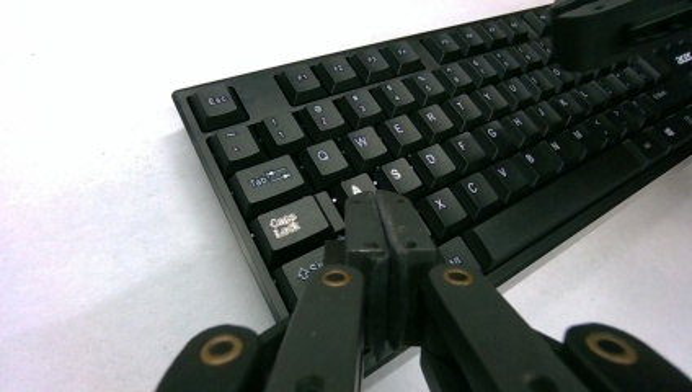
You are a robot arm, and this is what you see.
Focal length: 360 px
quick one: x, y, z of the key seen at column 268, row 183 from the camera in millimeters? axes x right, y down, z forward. (-28, -5, 129)
